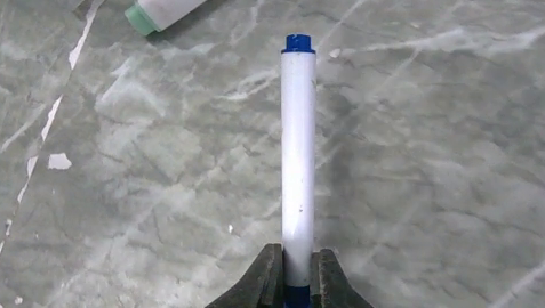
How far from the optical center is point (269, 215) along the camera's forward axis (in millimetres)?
170

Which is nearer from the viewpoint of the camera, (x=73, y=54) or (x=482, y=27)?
(x=482, y=27)

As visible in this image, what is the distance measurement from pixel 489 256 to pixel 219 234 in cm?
9.2

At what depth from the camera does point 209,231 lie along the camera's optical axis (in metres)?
0.174

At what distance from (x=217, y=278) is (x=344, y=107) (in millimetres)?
74

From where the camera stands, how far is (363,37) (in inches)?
6.56

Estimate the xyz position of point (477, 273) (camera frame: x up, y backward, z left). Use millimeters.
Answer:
(-39, -156, -68)

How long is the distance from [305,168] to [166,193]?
6.1cm

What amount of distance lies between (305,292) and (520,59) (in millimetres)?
101

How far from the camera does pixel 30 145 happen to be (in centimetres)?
18.9

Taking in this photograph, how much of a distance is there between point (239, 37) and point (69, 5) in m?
0.062

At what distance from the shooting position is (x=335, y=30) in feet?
0.553

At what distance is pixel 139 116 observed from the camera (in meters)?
0.181

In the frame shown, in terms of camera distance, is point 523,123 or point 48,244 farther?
point 48,244

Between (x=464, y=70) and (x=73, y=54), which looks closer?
(x=464, y=70)

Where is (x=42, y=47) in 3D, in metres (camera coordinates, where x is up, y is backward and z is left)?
(0.038, -0.189, 0.081)

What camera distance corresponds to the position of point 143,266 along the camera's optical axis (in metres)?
0.179

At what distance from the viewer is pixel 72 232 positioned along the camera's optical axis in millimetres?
184

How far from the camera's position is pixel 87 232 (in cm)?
18.3

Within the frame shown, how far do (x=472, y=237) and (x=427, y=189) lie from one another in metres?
0.022

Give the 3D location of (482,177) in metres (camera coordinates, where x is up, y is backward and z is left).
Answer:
(-0.008, -0.157, -0.069)
